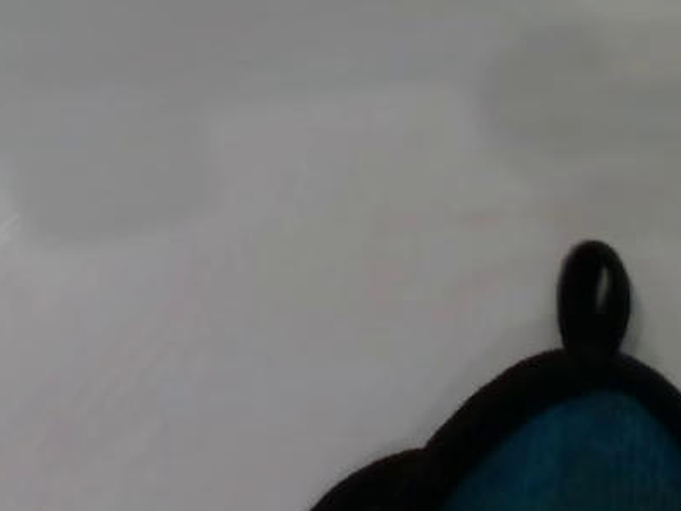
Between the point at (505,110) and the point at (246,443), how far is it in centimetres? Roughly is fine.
10 cm

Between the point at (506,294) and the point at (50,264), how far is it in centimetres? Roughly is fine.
10 cm

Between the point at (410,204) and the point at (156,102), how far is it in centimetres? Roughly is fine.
7 cm

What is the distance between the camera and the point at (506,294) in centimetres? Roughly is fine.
22 cm

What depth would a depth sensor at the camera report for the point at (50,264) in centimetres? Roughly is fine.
23 cm

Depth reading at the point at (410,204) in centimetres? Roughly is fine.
23 cm

